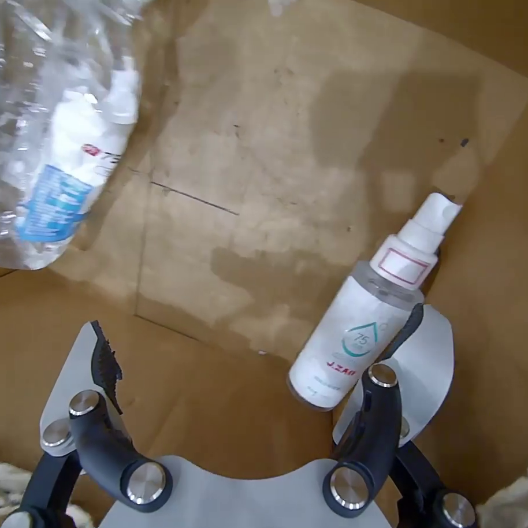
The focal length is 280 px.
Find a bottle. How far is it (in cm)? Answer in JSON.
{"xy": [375, 301], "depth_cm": 14.4}
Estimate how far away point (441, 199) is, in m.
0.131
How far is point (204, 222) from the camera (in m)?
0.188
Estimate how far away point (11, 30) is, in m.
0.111
